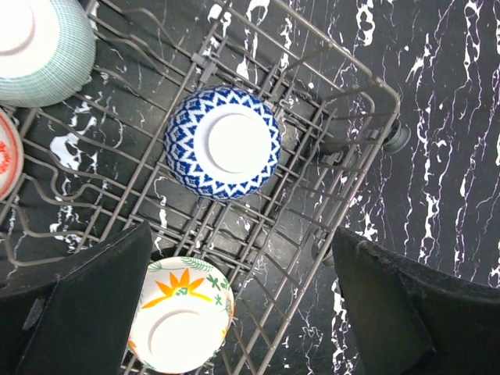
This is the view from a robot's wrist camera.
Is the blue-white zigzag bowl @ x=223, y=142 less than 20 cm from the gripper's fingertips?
yes
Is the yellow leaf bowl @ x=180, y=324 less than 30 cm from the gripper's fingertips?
yes
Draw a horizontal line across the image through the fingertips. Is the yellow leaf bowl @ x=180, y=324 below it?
yes
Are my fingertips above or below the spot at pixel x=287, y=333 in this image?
above
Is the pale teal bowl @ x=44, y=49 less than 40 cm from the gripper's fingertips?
yes
